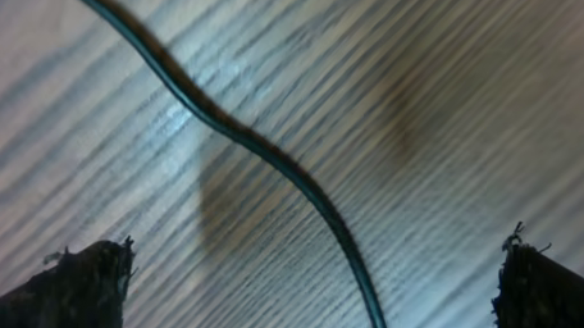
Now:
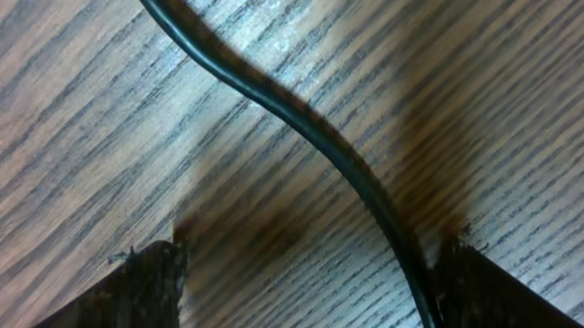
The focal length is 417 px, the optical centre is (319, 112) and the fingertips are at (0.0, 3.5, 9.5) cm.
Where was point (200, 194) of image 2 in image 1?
[197, 216]
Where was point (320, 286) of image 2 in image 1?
[285, 279]
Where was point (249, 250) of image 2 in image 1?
[232, 255]
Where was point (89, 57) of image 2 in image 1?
[118, 122]
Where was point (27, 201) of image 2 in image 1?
[68, 228]
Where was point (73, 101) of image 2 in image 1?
[106, 153]
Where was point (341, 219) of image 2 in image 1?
[297, 229]
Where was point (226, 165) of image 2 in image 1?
[217, 195]
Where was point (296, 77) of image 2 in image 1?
[265, 131]
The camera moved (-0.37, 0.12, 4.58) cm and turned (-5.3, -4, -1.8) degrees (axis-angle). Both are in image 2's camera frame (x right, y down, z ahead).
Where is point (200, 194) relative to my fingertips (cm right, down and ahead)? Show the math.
In image 1: (197, 216)
Lens distortion: small
Corrected for the turn = (197, 216) rotated by (5.3, 4, 1.8) degrees = (227, 171)
Parallax in x = 227 − 200 = 27 px
Pixels from centre = 227 − 319 = -92 px
Depth = (focal length × move right − pixels from centre × move ahead) / parallax = (417 × (-0.37) − (-92) × 4.58) / 27 = (-154.29 − (-421.36)) / 27 = 267.07 / 27 = 9.9 cm
Right of the camera = (x − centre x) × depth / focal length = (200 − 319) × 9.9 / 417 = -2.8 cm
Down from the camera = (y − centre y) × depth / focal length = (194 − 112) × 9.9 / 417 = 1.9 cm
Offset = (right, down, depth) − fingertips = (-2.8, 1.9, 9.9) − (0.0, 3.5, 9.5) = (-2.8, -1.6, 0.4) cm
Between the fingers? maybe
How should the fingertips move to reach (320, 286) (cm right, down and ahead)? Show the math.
In image 1: (285, 279)
Lens distortion: small
Corrected for the turn = (285, 279) rotated by (5.3, 4, 1.8) degrees = (310, 235)
Parallax in y = 235 − 286 = -51 px
Pixels from centre = 235 − 112 = 123 px
Depth = (focal length × move down − pixels from centre × move ahead) / parallax = (417 × 0.12 − 123 × 4.58) / (-51) = (50.04 − 563.34) / (-51) = -513.3 / (-51) = 10.1 cm
Right of the camera = (x − centre x) × depth / focal length = (320 − 319) × 10.1 / 417 = 0.0 cm
Down from the camera = (y − centre y) × depth / focal length = (286 − 112) × 10.1 / 417 = 4.2 cm
Offset = (right, down, depth) − fingertips = (0.0, 4.2, 10.1) − (0.0, 3.5, 9.5) = (0.0, 0.7, 0.6) cm
Between the fingers? yes
